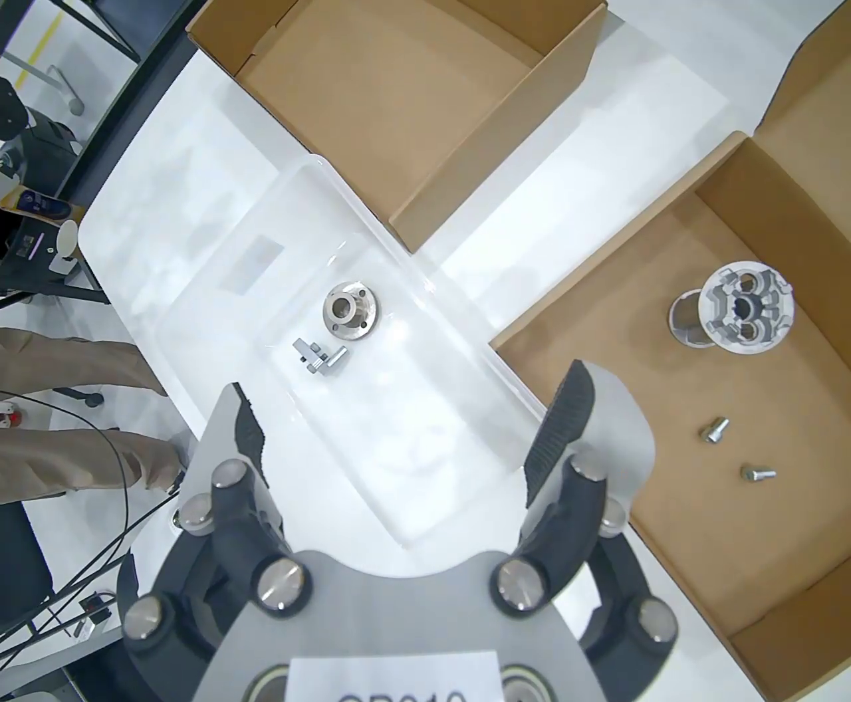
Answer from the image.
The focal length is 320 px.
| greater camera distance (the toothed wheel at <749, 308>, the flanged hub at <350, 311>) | The flanged hub. |
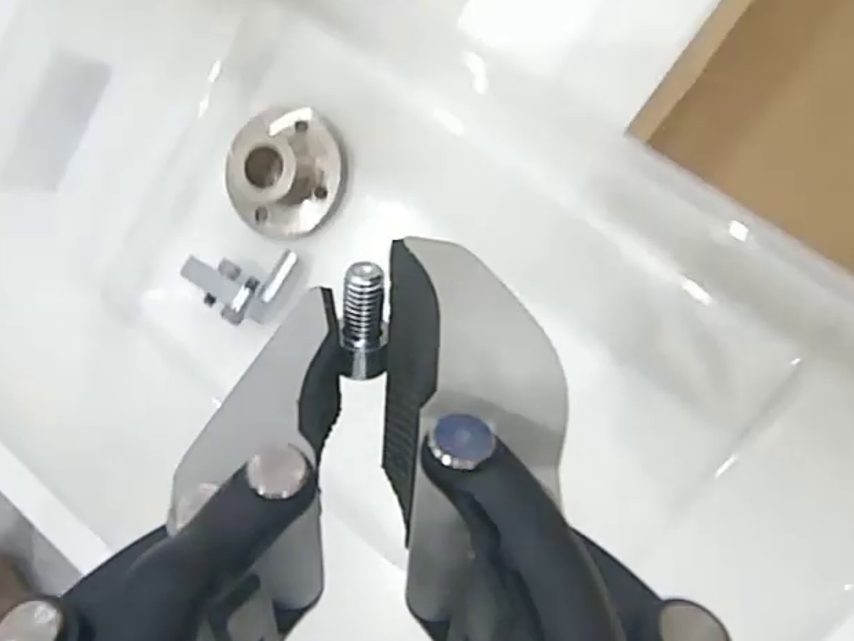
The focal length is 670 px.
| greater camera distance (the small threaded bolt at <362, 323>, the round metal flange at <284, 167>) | The round metal flange. |
